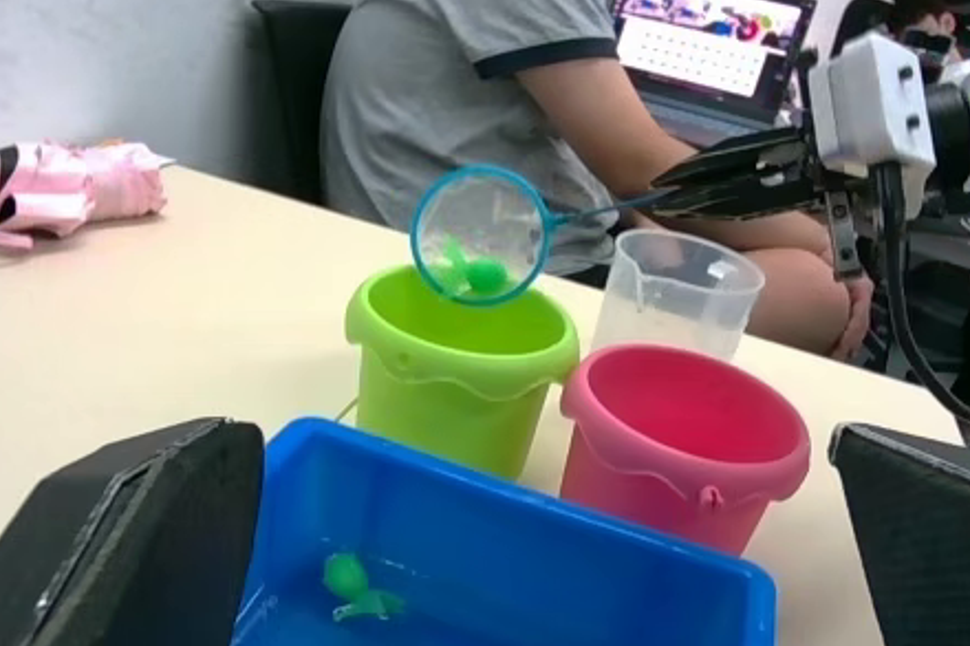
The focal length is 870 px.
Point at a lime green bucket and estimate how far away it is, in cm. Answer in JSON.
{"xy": [455, 378], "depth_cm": 40.7}
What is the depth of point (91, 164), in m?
0.67
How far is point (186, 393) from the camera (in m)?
0.51
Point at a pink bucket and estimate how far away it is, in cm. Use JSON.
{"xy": [666, 406], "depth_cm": 46.7}
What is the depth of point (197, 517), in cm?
8.0
